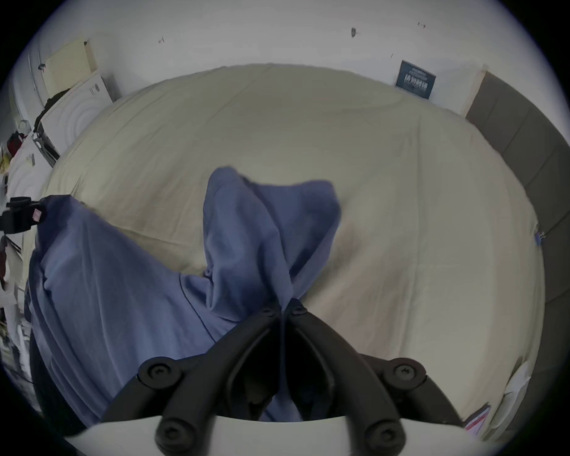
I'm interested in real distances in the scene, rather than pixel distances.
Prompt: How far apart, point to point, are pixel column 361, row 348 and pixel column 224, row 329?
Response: 99mm

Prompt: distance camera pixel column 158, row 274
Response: 124mm

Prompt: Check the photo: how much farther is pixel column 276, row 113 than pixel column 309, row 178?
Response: 68mm

